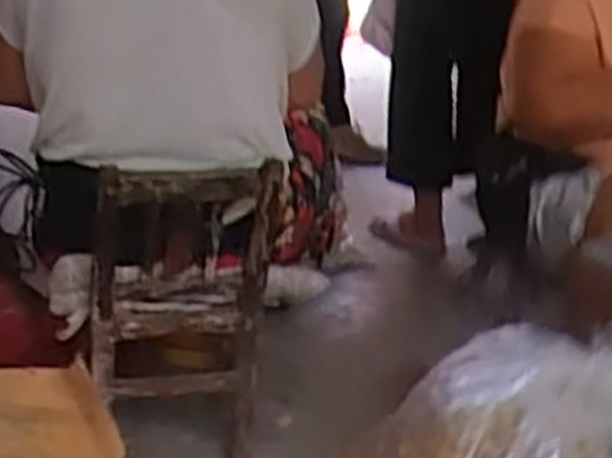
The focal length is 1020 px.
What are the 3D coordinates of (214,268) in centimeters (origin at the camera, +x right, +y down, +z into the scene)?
(-13.1, 5.7, 147.1)

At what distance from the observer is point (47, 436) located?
1.49 metres

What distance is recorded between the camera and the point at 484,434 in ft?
4.44

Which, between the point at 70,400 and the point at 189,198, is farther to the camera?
the point at 70,400

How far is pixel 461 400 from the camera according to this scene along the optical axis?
4.677 feet

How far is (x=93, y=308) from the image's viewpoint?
1429 millimetres

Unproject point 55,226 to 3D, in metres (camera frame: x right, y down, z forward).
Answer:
(-0.353, -0.003, 1.462)

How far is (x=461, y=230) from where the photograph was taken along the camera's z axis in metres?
2.70

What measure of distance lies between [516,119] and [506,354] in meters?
0.74

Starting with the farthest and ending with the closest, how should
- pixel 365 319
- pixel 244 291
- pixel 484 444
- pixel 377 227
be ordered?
1. pixel 377 227
2. pixel 365 319
3. pixel 244 291
4. pixel 484 444

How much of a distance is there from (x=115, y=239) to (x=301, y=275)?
29.3 centimetres

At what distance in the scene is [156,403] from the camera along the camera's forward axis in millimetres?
1706

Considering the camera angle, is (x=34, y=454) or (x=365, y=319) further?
(x=365, y=319)

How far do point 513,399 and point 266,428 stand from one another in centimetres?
54.6

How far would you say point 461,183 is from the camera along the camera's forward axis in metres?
2.76

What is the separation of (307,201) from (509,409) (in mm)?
494

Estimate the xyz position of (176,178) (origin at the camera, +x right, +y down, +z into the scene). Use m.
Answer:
(-0.169, -0.066, 1.347)

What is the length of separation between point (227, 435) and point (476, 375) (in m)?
0.47

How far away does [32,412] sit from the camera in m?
1.53

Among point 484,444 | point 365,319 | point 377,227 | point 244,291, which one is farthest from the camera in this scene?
point 377,227

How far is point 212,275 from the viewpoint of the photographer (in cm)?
147.8

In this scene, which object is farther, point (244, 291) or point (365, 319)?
point (365, 319)

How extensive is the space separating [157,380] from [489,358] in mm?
515
